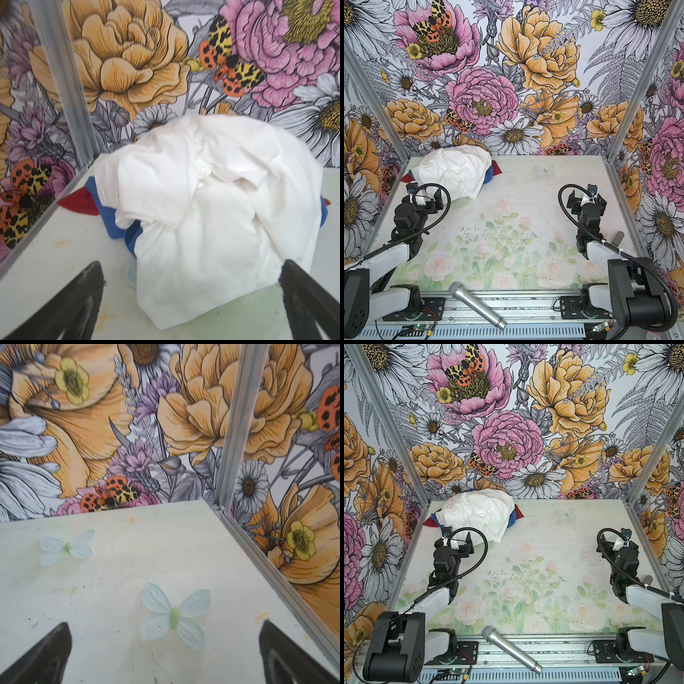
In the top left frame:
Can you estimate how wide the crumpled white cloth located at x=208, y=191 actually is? 298 millimetres
